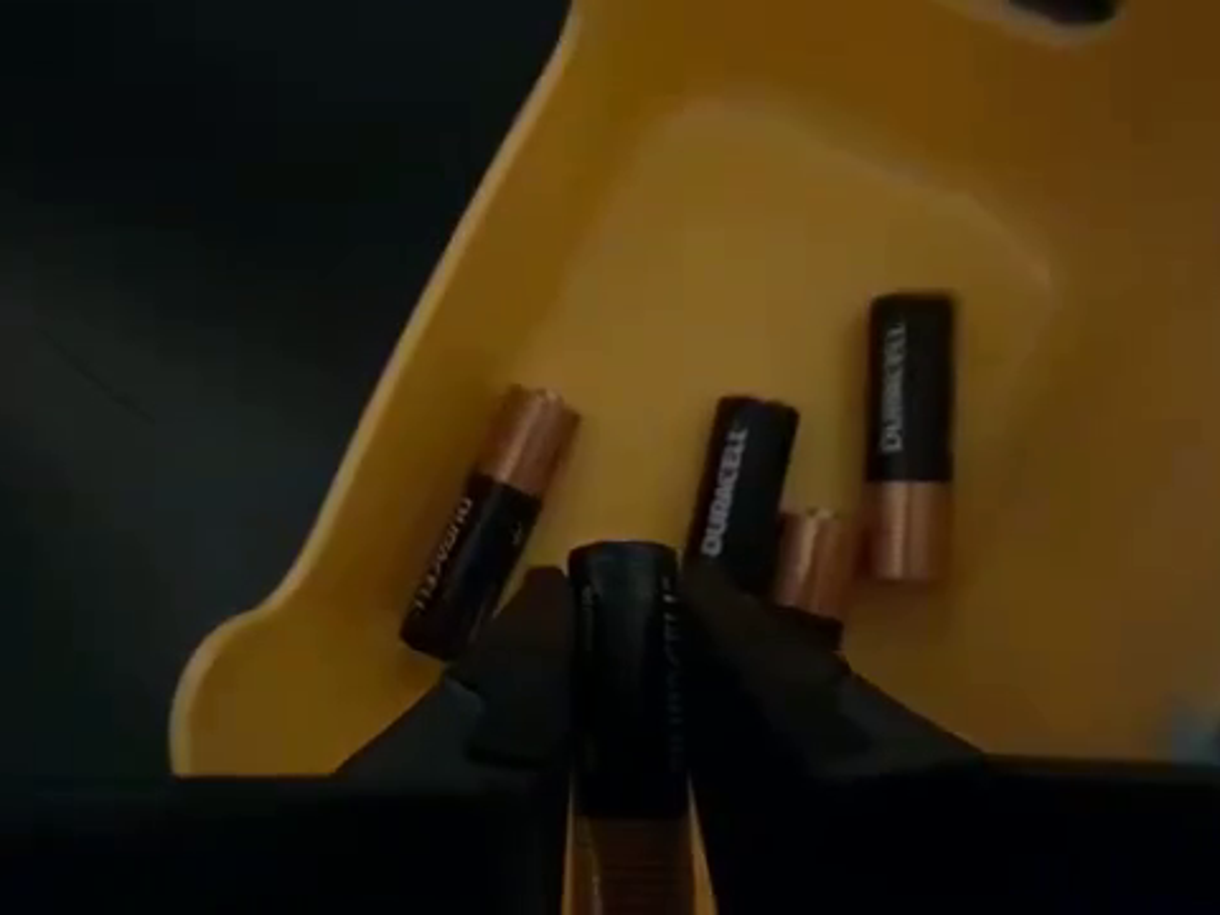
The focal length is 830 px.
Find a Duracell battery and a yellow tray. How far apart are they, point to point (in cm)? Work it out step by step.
Duracell battery: at (535, 423), depth ≈ 14.2 cm
Yellow tray: at (784, 156), depth ≈ 15.2 cm
Difference across the image ≈ 6.8 cm
Depth difference = 15.2 − 14.2 = 1.0 cm
Distance = √(difference across the image² + depth difference²) = √(6.8² + 1.0²) = 6.9 cm
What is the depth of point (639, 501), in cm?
15.1
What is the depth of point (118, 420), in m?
0.166
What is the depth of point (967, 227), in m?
0.144
